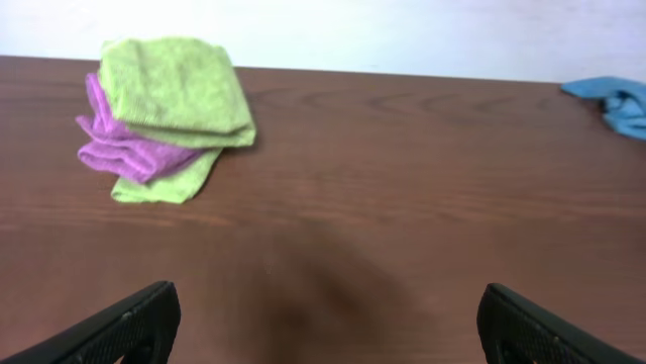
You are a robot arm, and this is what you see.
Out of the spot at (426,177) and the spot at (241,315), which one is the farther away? The spot at (426,177).
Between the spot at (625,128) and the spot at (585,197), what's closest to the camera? The spot at (585,197).
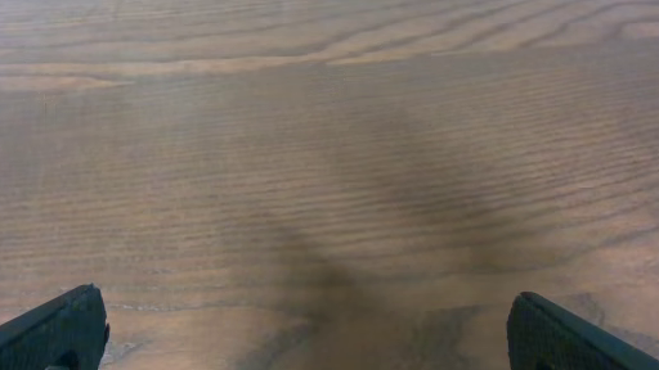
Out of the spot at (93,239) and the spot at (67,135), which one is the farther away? The spot at (67,135).
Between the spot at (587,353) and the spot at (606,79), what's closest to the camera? The spot at (587,353).
